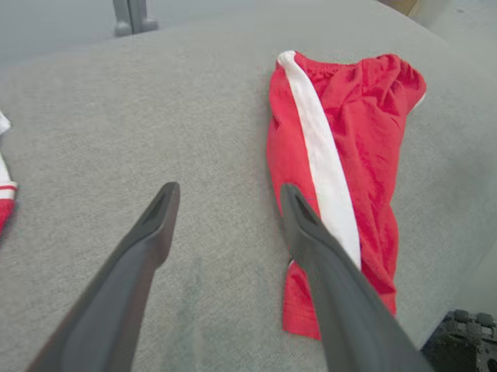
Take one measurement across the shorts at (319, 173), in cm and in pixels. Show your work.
True size: about 11.2 cm
Edge pixels: (269, 167), (395, 184)
Size in the image = sqrt((395 - 269)^2 + (184 - 167)^2) = 127 px
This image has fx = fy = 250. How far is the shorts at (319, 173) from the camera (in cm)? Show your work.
Distance from the camera = focal length * true size / size in the image = 250 * 11.2 / 127 = 22.0 cm
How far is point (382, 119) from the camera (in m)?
0.242
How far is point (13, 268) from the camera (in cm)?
17.5
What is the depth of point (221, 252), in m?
0.202
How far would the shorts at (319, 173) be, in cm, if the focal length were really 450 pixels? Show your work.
Distance from the camera = focal length * true size / size in the image = 450 * 11.2 / 127 = 39.7 cm
